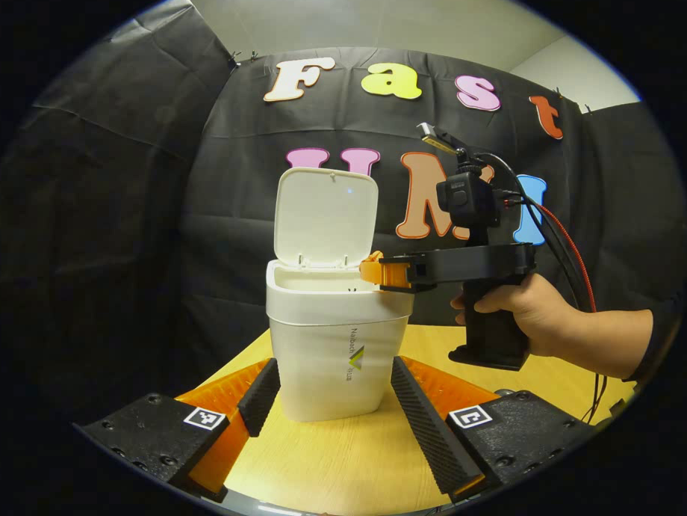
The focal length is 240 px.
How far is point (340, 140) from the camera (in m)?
0.696
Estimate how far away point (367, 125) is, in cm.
68.0
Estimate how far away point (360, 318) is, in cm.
26.2
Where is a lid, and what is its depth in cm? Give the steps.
Pixel: (324, 226)
Opposite edges: (276, 214), (374, 222)
Span in pixels = √((374 - 276)² + (222 - 214)²) = 98 px
True span ≈ 18.4 cm
Distance = focal length · true span / span in pixels = 240 · 18.4 / 98 = 45.1 cm
